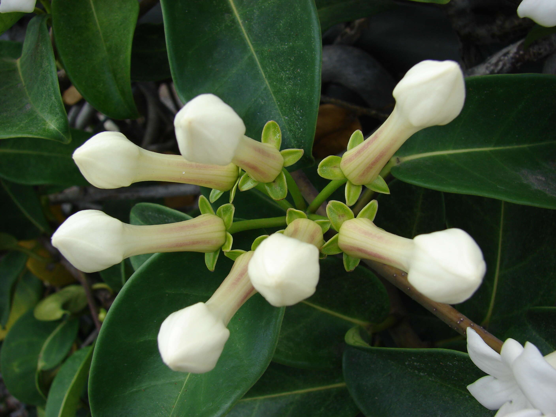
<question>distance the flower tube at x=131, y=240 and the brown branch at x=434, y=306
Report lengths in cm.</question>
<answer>9.1 centimeters</answer>
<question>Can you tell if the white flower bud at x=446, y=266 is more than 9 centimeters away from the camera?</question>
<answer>Yes.</answer>
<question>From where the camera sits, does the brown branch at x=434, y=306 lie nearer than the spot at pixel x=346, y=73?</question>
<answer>Yes.</answer>
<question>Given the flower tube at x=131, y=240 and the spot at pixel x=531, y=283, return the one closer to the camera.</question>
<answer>The flower tube at x=131, y=240.</answer>
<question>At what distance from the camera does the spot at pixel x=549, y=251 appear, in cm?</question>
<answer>Somewhere near 23.1 centimeters.</answer>
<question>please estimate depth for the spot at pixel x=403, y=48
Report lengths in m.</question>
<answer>0.280 meters from the camera.</answer>
